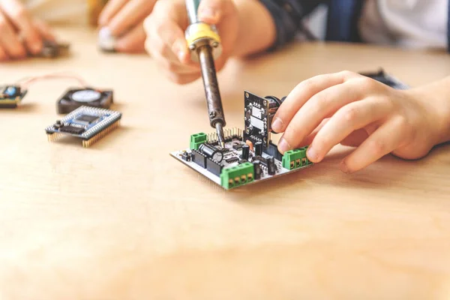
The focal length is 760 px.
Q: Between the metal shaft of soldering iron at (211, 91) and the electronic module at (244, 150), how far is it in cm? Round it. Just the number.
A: 6
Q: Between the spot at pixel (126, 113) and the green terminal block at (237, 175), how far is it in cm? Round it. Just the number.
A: 15
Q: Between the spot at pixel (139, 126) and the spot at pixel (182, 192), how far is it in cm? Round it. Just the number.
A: 10
